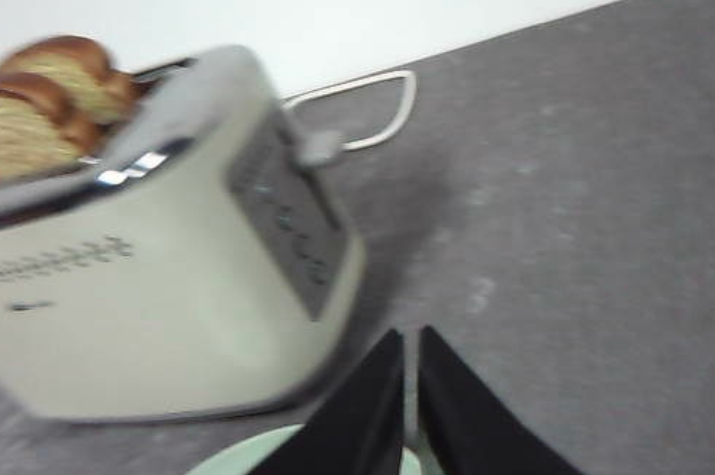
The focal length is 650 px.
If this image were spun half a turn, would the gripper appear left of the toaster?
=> yes
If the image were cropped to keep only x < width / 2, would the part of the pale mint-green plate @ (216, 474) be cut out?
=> no
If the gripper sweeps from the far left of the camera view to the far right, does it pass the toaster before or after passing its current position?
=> before
